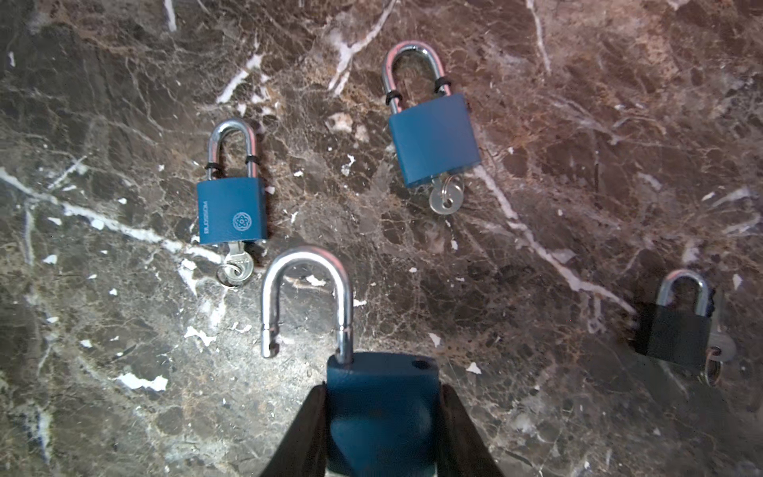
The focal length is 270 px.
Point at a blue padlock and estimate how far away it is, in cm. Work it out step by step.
Pixel: (433, 134)
Opposite edges: (407, 40), (453, 211)
Size in pixels = sqrt((453 - 407)^2 + (211 - 40)^2) = 177 px
Real size ≈ 10.2 cm
Distance from the camera = focal length * real size / size in pixels = 270 * 10.2 / 177 = 15.6 cm
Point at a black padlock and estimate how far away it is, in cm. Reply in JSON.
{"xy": [674, 333], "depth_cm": 14.8}
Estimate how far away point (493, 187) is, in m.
0.16
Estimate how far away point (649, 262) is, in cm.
16.1
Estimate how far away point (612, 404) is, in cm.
15.8
